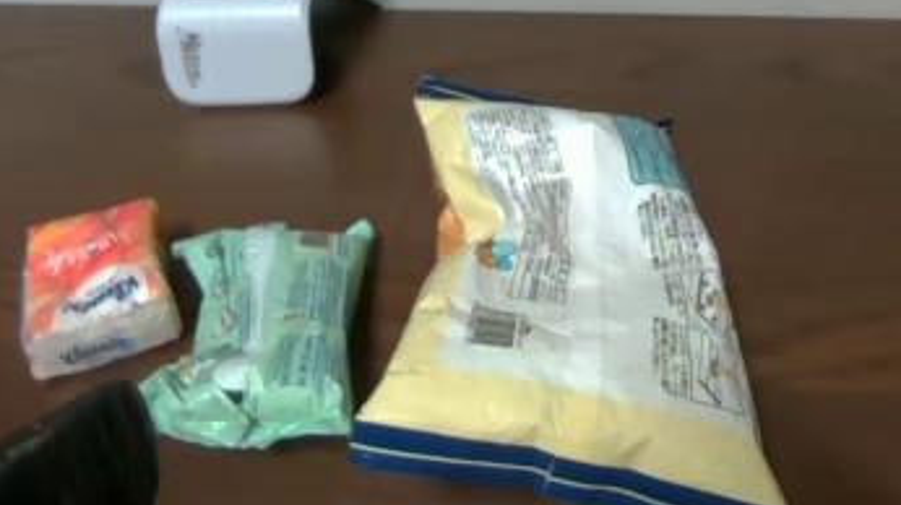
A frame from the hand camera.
closest to claw, the green pack or the bag located at 566,383 ... the bag
